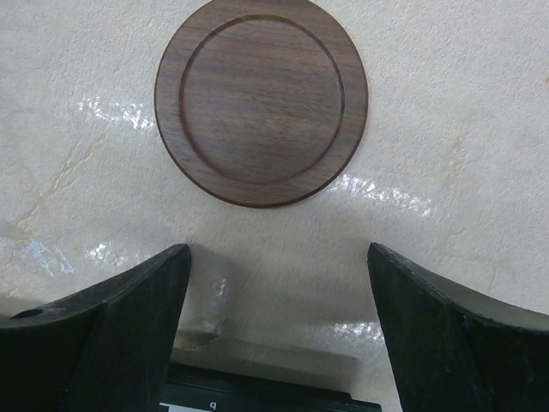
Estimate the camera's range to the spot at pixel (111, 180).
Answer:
Roughly 150 mm.
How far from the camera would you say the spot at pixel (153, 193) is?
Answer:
Maybe 151 mm.
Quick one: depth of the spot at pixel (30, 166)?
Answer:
It's 149 mm away.
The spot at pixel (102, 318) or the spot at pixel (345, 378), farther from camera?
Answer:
the spot at pixel (345, 378)
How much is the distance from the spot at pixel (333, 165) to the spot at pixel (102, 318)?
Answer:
Around 103 mm.
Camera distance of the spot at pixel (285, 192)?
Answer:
147 mm from the camera.
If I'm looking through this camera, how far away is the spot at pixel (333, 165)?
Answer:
The camera is 145 mm from the spot at pixel (333, 165).
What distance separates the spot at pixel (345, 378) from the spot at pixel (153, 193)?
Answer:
roughly 124 mm
